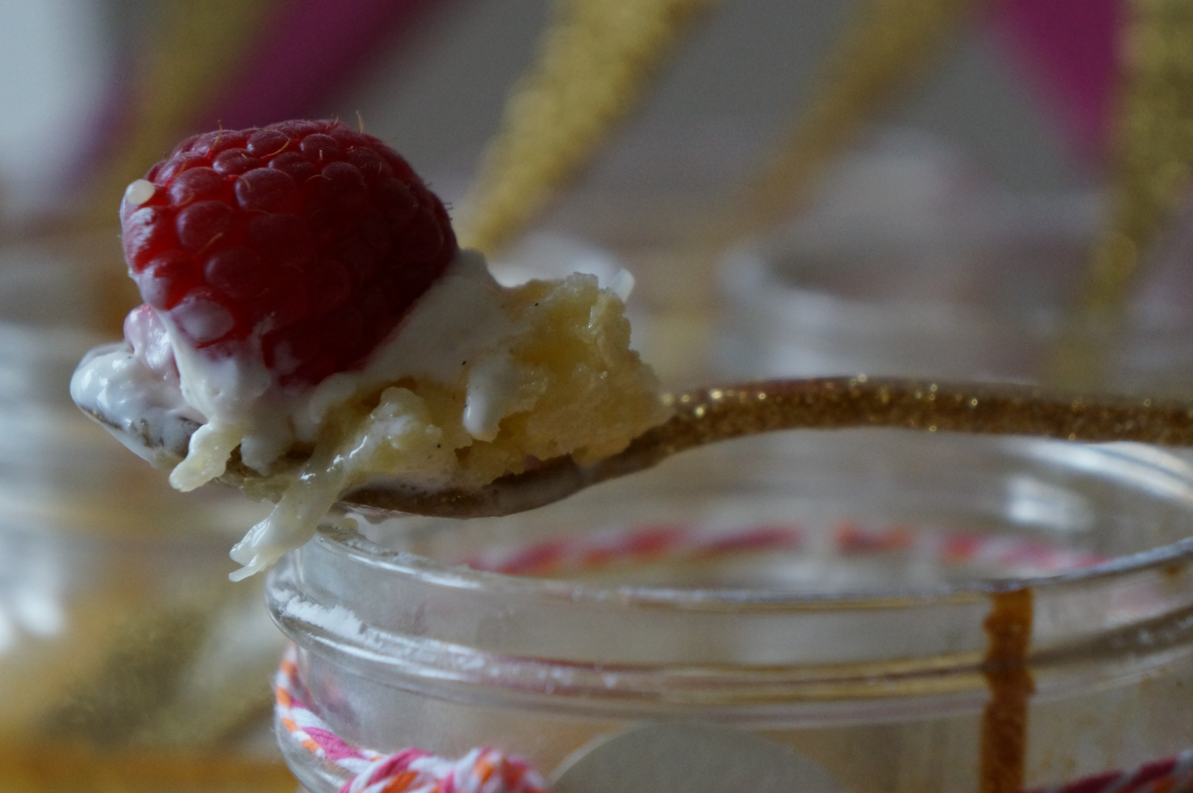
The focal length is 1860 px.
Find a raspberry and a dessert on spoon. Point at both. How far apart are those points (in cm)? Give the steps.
Raspberry: at (285, 243), depth ≈ 11.6 cm
Dessert on spoon: at (344, 336), depth ≈ 11.8 cm
Gap across the image ≈ 0.7 cm
Depth gap = 11.8 - 11.6 = 0.2 cm
Distance = sqrt(gap across the image^2 + depth gap^2) = sqrt(0.7^2 + 0.2^2) = 0.7 cm
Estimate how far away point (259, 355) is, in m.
0.117
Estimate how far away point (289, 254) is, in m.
0.116
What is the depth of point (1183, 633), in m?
0.116
